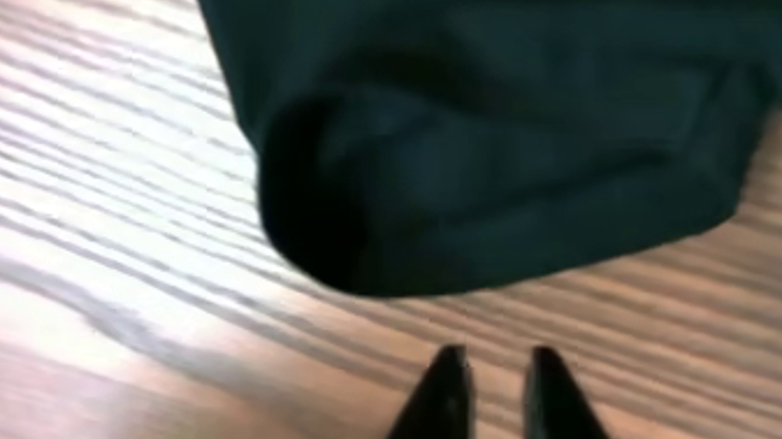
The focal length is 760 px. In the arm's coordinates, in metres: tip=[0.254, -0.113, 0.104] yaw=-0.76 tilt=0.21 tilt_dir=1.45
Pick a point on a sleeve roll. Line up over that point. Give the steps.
Sleeve roll: at (504, 163)
Where the gripper would land: (552, 131)
Offset right in the image ~ -0.013 m
Offset up in the image ~ -0.011 m
Image right, in the arm's axes = (cos(yaw), sin(yaw)) = (cos(-0.76), sin(-0.76)) = (0.725, -0.689)
Image up, in the arm's axes = (-sin(yaw), cos(yaw)) = (0.689, 0.725)
Move = offset right * image right + offset up * image up = -0.013 * (0.725, -0.689) + (-0.011) * (0.689, 0.725) = (-0.017, 0.001) m
New position = tip + move = (0.254, -0.113) + (-0.017, 0.001) = (0.237, -0.112) m
Length of the move = sqrt((-0.017)**2 + 0.001**2) = 0.017 m
Already lined up (within 0.02 m)? 0.017 < 0.02, so yes
